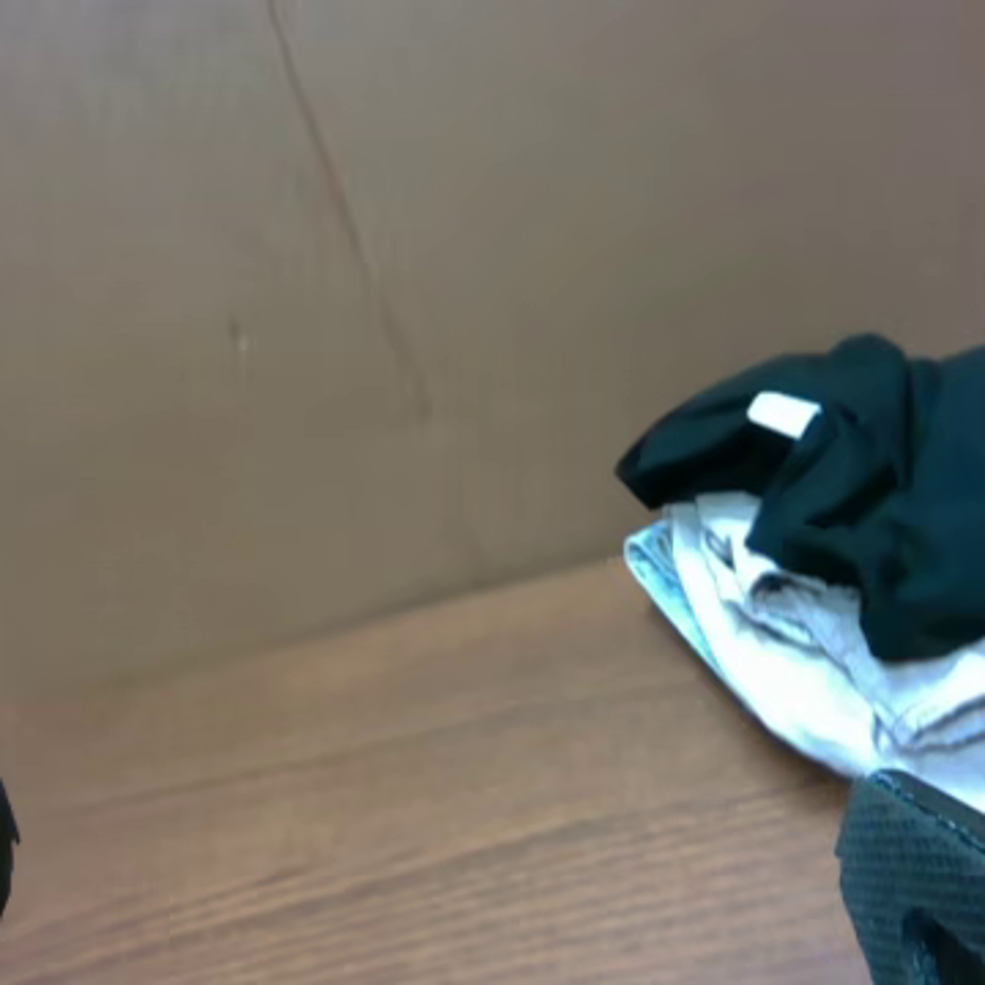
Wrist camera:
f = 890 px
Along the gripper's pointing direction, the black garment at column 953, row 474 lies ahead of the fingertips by 277 mm.
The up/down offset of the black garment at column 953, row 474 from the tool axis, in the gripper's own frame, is 81 mm down.
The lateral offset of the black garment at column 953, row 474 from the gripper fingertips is 225 mm to the right.
